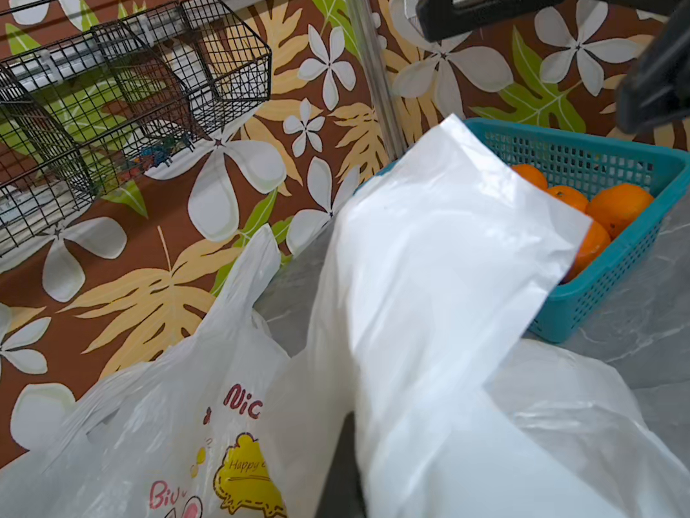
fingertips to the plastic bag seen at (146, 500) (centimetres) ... 36
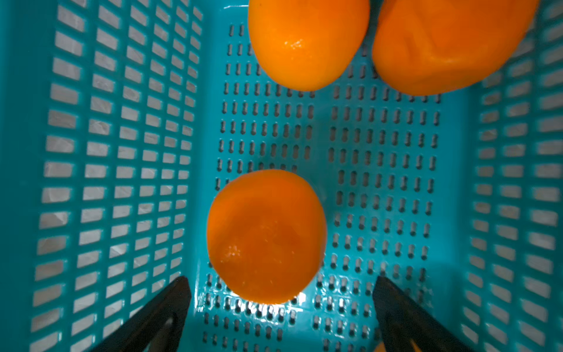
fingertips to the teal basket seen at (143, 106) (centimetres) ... 13
